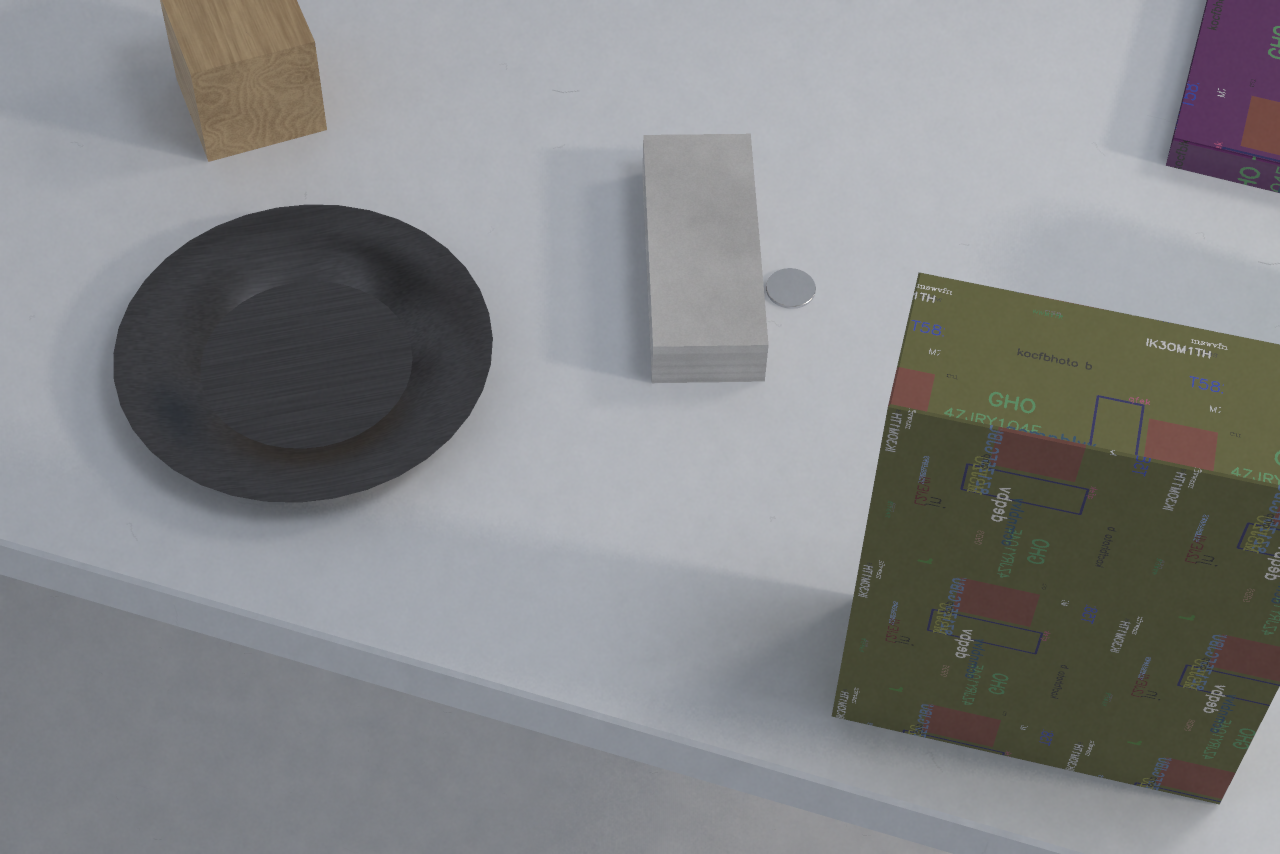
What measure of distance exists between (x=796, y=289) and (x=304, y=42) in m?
0.25

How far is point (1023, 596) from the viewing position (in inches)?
31.30

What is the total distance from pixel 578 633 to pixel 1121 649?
0.749 feet

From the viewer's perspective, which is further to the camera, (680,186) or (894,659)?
(680,186)

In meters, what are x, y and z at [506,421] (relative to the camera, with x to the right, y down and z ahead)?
(-0.059, -0.002, 0.980)

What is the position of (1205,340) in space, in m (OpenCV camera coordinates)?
(0.188, -0.029, 0.744)

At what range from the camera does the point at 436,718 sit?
5.740 feet

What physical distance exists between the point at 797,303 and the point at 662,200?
0.08 meters

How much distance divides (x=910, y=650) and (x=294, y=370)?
314mm

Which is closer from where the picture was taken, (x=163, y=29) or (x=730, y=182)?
(x=730, y=182)

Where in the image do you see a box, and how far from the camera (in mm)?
(1072,541), 761 mm

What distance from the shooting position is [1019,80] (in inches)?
43.64

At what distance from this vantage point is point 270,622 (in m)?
0.92

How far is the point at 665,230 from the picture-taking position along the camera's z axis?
3.320ft

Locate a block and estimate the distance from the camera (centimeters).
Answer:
[703, 259], 100.2 centimeters

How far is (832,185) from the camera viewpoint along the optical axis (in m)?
1.06

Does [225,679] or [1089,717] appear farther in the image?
[225,679]

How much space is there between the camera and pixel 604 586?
3.056 ft

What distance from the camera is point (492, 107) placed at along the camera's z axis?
3.580ft
